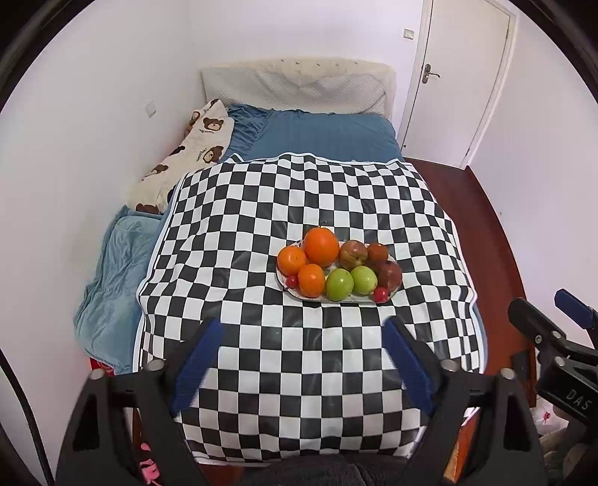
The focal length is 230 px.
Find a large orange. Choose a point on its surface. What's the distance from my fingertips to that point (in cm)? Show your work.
Where the fingertips would meet: at (300, 313), depth ≈ 13.1 cm
Large orange: at (320, 243), depth ≈ 47.2 cm
Forward = object depth − fingertip depth = 47.2 − 13.1 = 34.1 cm
Right of the fingertips ≈ 4.2 cm
Down from the fingertips ≈ -5.4 cm
Total distance = √(forward² + right² + down²) = √(34.1² + 4.2² + (-5.4)²) = 34.8 cm
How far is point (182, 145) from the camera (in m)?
1.253
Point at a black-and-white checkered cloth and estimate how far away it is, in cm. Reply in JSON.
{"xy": [302, 377], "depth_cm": 38.3}
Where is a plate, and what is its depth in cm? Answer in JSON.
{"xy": [360, 299], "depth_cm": 46.0}
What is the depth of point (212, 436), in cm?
31.3
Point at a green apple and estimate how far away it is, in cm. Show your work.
Pixel: (339, 282)
Edge pixels: (339, 268), (339, 300)
Apparent size = 300 − 268 = 32 px
Physical size ≈ 6.2 cm
Depth = focal length × physical size ÷ apparent size = 230 × 6.2 ÷ 32 = 44.6 cm
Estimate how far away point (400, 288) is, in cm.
48.1
